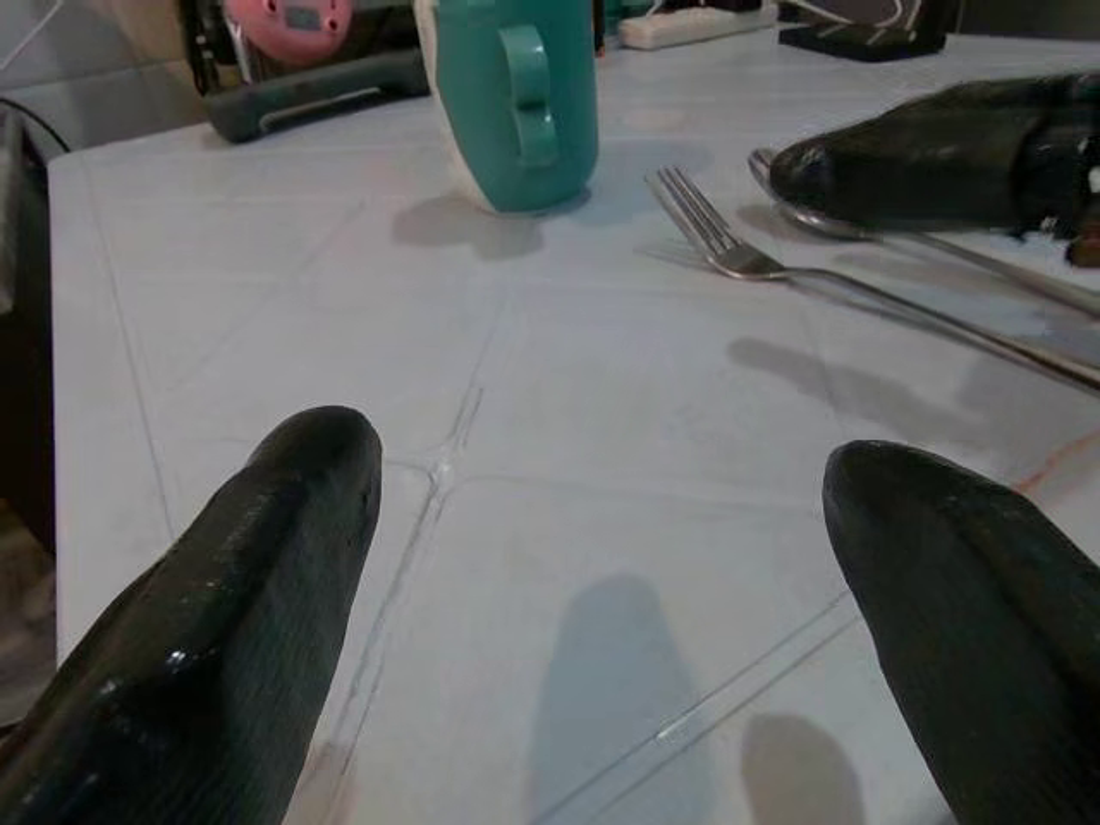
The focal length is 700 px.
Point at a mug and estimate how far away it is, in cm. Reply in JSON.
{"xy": [509, 97], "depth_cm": 28.2}
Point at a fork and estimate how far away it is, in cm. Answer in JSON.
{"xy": [825, 274], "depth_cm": 25.5}
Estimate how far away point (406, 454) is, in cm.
19.7
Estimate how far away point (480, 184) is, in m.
0.320
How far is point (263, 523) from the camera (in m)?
0.067
